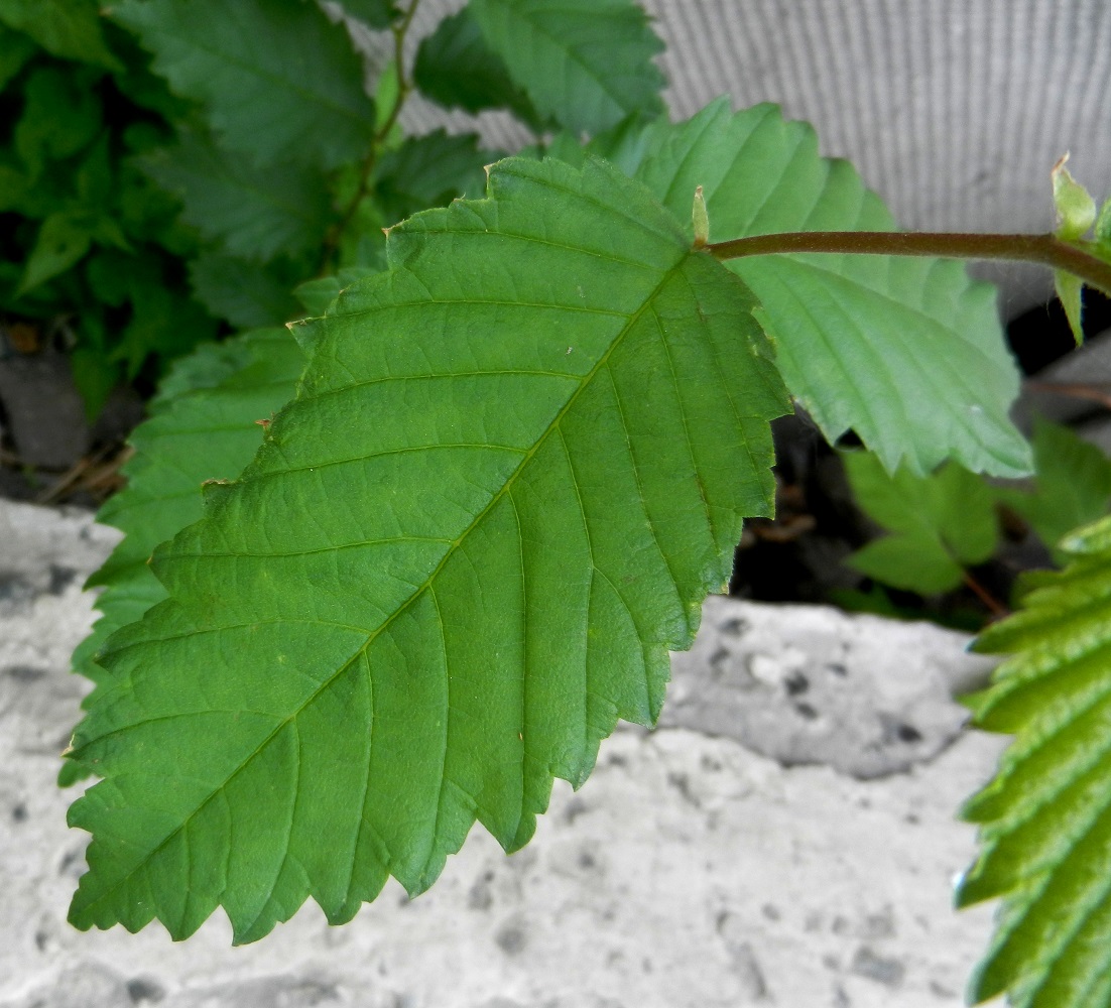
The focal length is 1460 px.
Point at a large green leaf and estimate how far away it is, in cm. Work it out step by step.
Position in the image: (437, 560)
Edges: (137, 927), (687, 244)
Size in pixels = sqrt((687 - 137)^2 + (927 - 244)^2) = 877 px
Real size ≈ 11.0 cm
Depth = focal length * real size / size in pixels = 1460 * 11.0 / 877 = 18.3 cm
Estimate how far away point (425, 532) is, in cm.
18.3
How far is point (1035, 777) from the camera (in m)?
0.180
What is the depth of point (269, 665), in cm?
17.9
